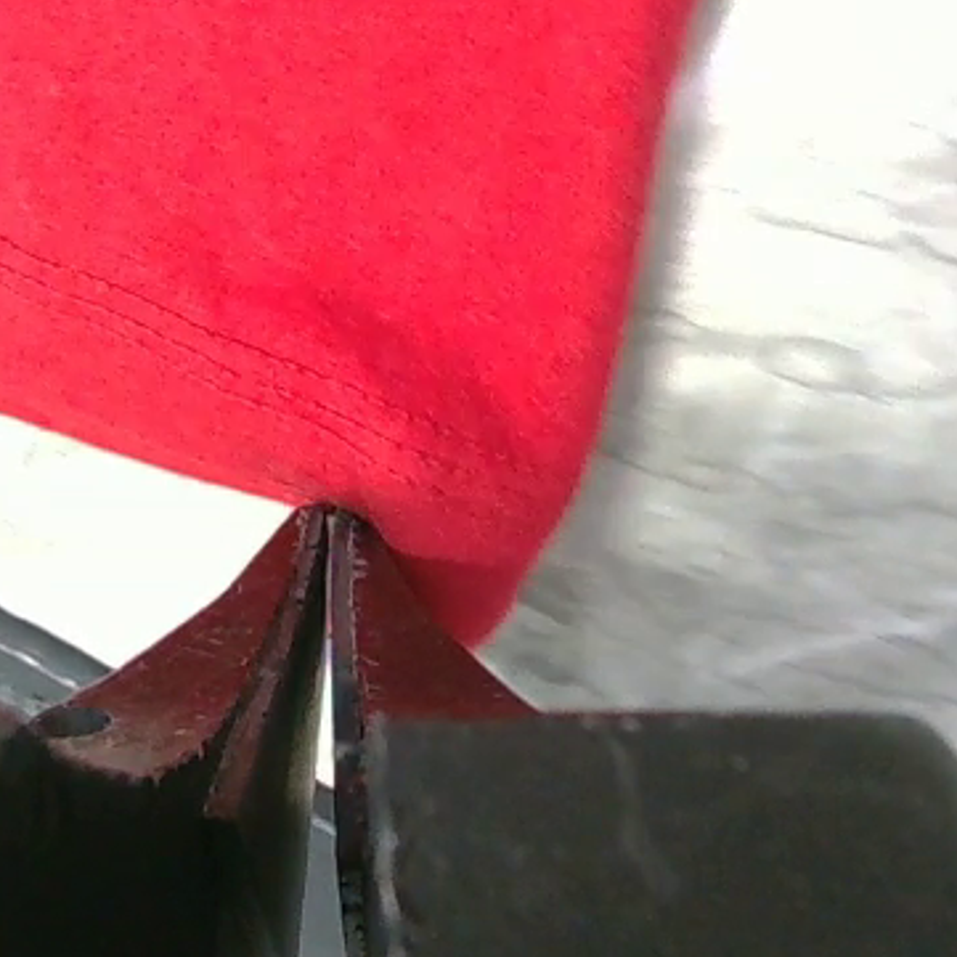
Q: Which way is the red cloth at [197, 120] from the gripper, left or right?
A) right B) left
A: B)
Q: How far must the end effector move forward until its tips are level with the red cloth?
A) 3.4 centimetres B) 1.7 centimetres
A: A)
